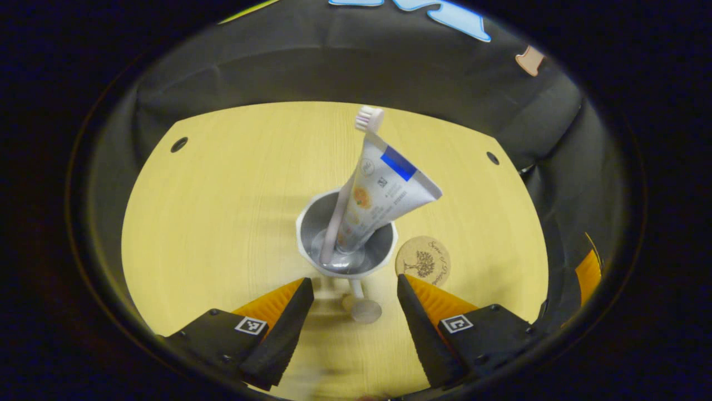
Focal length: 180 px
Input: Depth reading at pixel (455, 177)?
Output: 0.392 m.
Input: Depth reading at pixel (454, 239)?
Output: 0.308 m.
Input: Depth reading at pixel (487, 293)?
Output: 0.258 m.
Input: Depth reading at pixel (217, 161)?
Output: 0.307 m.
